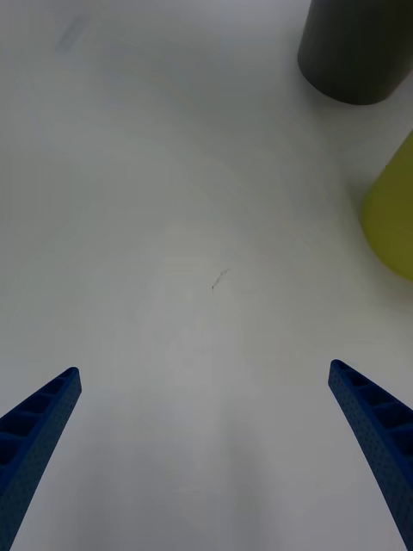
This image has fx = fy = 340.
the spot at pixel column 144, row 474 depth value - 0.28 m
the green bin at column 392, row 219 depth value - 0.35 m
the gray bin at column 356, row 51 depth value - 0.42 m
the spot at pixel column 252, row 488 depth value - 0.29 m
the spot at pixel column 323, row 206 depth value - 0.41 m
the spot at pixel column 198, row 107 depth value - 0.44 m
